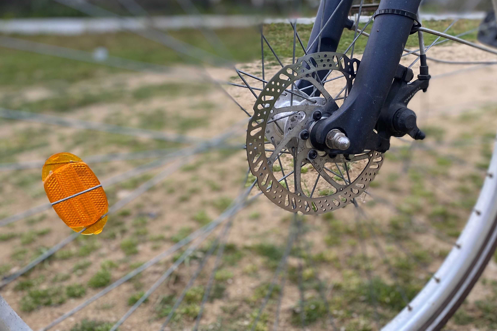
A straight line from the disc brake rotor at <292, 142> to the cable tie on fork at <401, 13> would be 6.4 inches long.
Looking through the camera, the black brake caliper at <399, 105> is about 25.4 inches away.
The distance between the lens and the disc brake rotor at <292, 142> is 24.3 inches.
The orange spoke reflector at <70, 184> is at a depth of 23.0 inches.
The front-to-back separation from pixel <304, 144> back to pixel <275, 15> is 3.9 inches.
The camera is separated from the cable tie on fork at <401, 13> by 24.5 inches.
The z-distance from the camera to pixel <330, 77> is 26.0 inches.
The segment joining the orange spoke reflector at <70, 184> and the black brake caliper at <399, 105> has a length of 12.6 inches.
